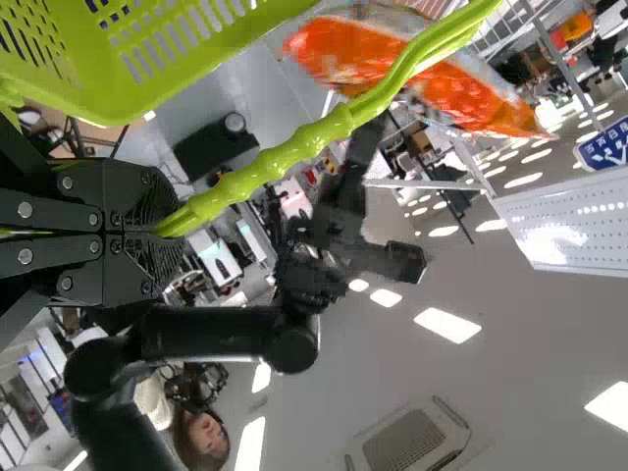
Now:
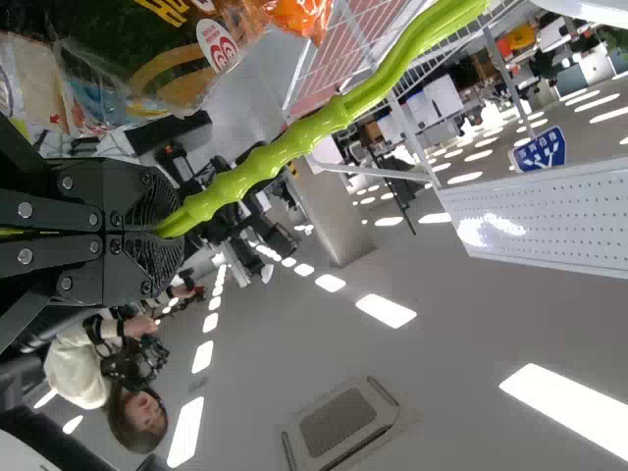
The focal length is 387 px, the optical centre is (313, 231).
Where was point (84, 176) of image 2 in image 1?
on the gripper
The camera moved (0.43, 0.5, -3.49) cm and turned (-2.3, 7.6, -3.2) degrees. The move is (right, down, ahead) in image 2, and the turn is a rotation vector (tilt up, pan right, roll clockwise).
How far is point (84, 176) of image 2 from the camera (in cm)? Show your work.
Same point in image 1: it moves with the camera, so can't triangulate
Estimated depth ≈ 14.0 cm
